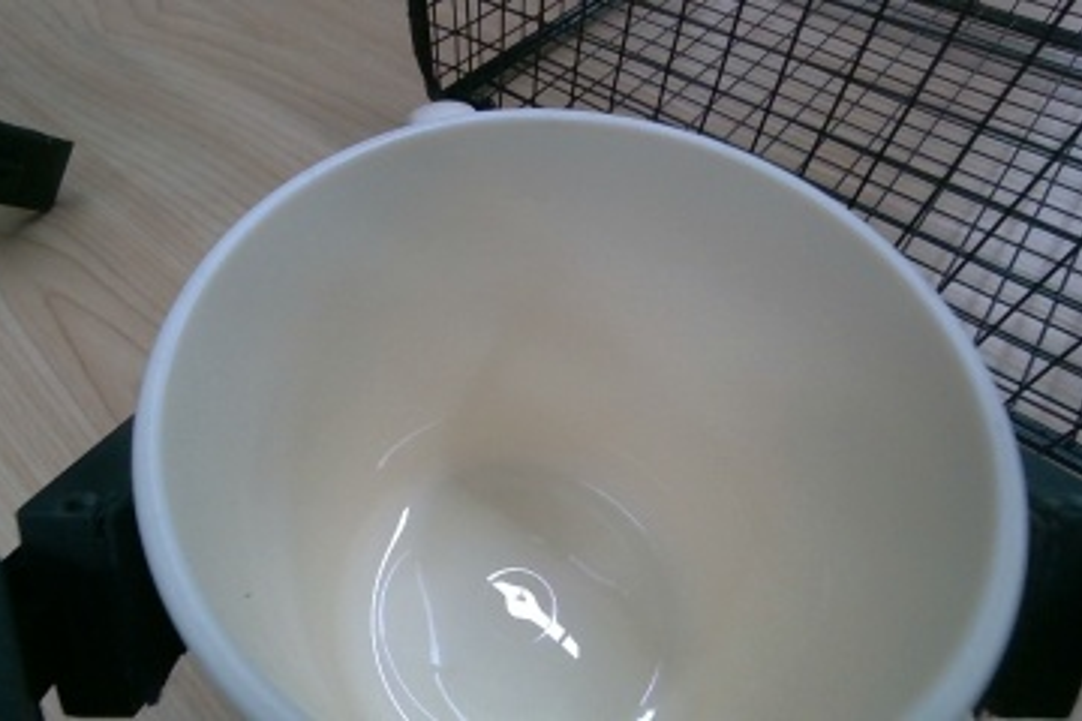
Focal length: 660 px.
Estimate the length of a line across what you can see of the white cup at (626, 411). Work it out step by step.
Actual span ~ 8.4 cm
Edges: (139, 411), (1002, 411)
Span in pixels = 1002 - 139 = 863 px
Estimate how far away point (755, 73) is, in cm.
25.4
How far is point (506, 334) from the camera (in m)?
0.107
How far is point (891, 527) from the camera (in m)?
0.073
